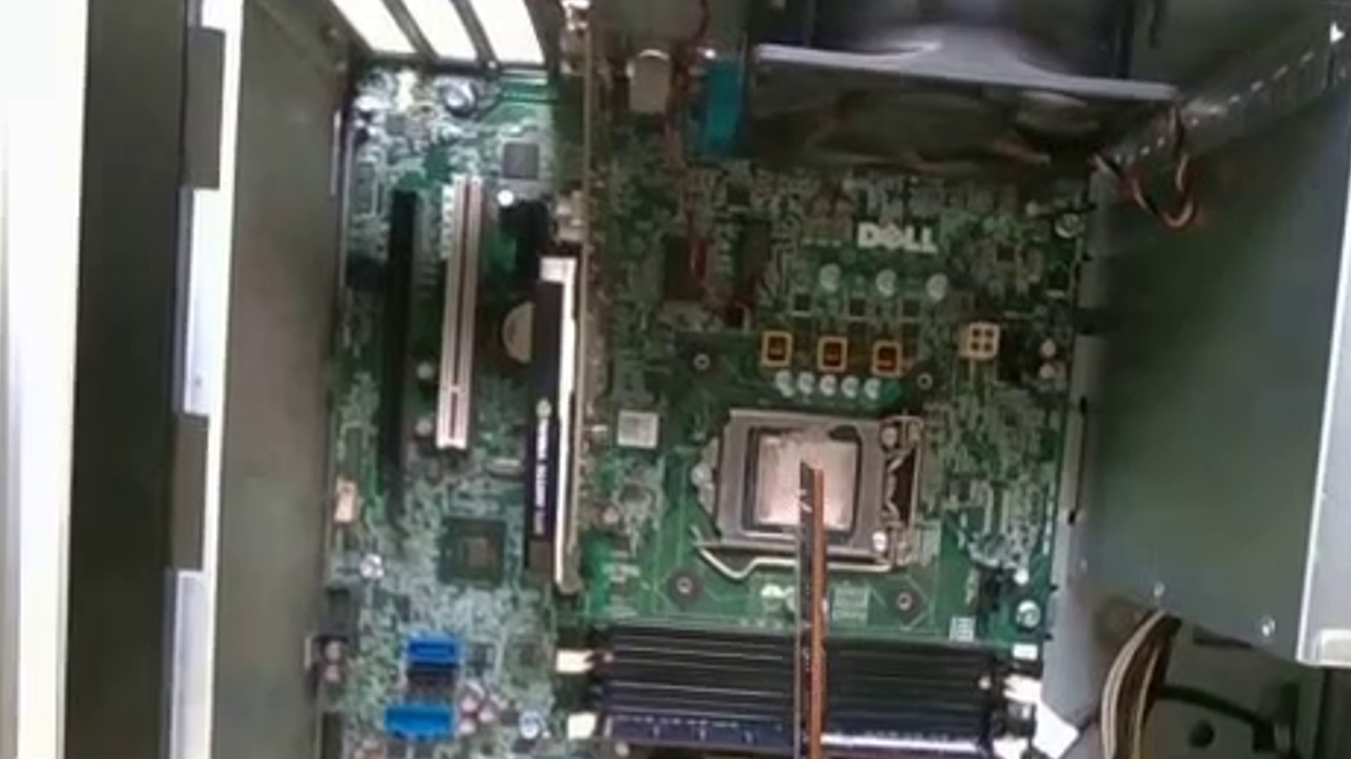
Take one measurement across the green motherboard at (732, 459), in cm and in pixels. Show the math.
Physical size ≈ 24.3 cm
Opposite edges: (335, 431), (1057, 483)
Size in pixels = √((1057 − 335)² + (483 − 431)²) = 724 px
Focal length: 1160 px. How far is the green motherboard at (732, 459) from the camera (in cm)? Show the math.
Distance from the camera = focal length × physical size / size in pixels = 1160 × 24.3 / 724 = 38.9 cm
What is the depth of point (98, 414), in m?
0.228
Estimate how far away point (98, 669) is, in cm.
23.3
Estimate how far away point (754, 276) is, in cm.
38.2
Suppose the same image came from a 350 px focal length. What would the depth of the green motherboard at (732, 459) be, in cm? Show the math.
Distance from the camera = focal length × physical size / size in pixels = 350 × 24.3 / 724 = 11.7 cm
